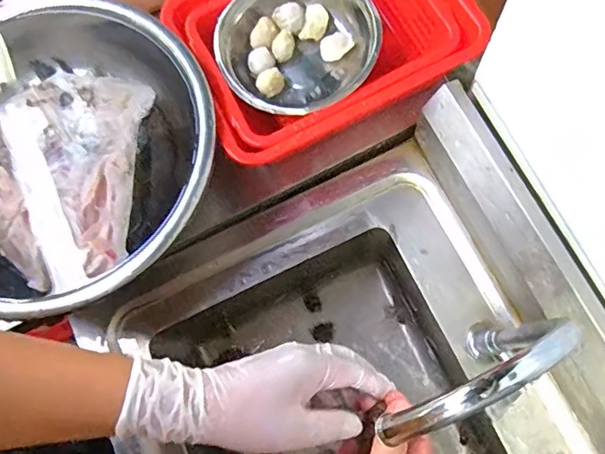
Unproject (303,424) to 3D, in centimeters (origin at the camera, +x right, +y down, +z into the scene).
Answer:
(0.1, 14.4, 39.2)

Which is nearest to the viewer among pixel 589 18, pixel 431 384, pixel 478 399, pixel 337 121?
pixel 478 399

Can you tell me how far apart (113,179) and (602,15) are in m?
0.480

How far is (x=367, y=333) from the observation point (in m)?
0.759

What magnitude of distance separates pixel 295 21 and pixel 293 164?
16.3 cm

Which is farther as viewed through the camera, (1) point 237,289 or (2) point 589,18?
(1) point 237,289

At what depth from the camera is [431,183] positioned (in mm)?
641

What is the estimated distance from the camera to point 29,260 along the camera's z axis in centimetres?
55.7

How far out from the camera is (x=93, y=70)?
632 millimetres

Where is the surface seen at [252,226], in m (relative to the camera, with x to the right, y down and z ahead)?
(-0.059, -0.001, 0.638)

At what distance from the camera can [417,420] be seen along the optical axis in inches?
12.52

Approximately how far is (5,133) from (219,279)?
286mm

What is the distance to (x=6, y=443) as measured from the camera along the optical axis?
1.174ft

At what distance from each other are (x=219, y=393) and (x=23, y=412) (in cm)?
12.6

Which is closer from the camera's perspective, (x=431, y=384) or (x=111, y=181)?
(x=111, y=181)

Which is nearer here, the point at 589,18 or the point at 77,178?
the point at 589,18

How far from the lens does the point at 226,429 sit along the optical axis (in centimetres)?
38.2

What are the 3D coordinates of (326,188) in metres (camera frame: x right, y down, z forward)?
(0.029, -0.047, 0.639)

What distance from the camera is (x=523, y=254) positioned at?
0.495 metres

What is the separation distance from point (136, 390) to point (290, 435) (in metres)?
0.114

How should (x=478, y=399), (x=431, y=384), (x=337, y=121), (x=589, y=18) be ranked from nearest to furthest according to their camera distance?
(x=478, y=399), (x=589, y=18), (x=337, y=121), (x=431, y=384)

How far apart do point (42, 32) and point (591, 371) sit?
675mm

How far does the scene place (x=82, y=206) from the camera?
0.589 m
